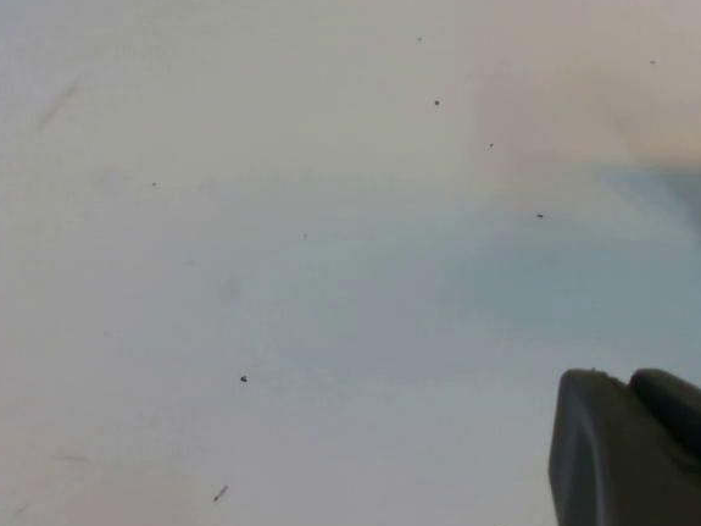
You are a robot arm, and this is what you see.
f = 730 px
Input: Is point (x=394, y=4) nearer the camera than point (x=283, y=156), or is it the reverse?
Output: Point (x=283, y=156)
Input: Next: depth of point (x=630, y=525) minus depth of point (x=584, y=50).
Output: -13.4 inches
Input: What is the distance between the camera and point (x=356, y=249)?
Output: 12.8 inches
